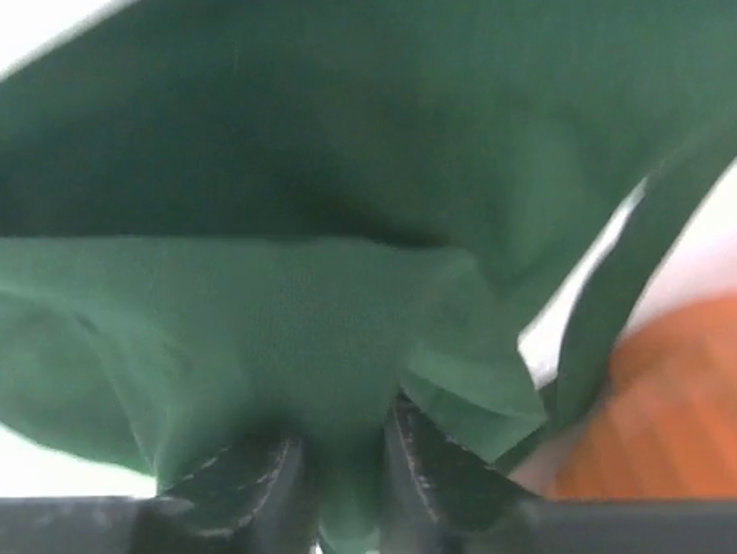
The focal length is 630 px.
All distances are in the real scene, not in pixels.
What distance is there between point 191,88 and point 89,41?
0.03 m

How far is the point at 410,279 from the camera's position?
0.17 m

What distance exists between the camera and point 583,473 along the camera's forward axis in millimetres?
270

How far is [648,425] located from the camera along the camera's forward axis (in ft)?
0.81

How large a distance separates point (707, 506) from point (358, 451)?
97mm

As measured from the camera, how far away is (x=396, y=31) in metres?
0.17

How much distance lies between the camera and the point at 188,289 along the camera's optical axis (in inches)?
5.67

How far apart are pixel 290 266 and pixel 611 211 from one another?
120mm

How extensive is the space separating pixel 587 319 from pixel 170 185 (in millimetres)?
170

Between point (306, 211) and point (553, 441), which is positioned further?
point (553, 441)

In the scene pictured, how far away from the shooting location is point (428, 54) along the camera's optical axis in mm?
173

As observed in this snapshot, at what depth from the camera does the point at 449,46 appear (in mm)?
172

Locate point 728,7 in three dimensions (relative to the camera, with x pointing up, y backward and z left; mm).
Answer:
(70, -170, -93)

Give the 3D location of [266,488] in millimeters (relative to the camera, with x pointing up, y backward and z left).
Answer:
(-31, -92, 15)

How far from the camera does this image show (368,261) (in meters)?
0.16

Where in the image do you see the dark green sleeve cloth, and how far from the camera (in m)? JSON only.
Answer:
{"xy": [318, 352], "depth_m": 0.135}

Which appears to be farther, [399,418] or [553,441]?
[553,441]
